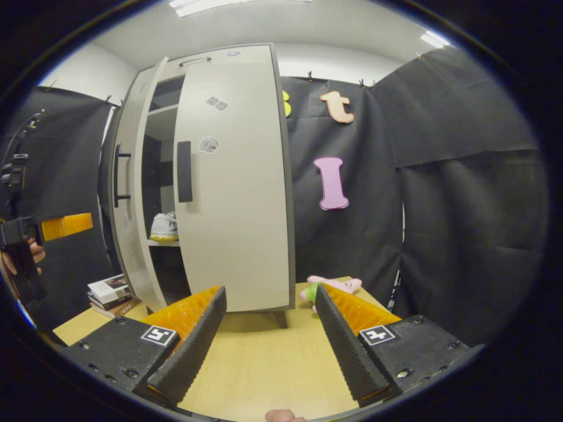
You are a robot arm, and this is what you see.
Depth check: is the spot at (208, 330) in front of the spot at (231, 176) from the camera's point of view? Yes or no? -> Yes.
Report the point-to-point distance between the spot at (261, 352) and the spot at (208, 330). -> Close to 43.8cm.
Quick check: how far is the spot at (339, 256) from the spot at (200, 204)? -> 85.9cm
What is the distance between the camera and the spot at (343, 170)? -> 96.4cm from the camera.
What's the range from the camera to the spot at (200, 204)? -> Approximately 37.6cm.
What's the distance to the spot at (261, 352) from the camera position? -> Maybe 36.3cm.
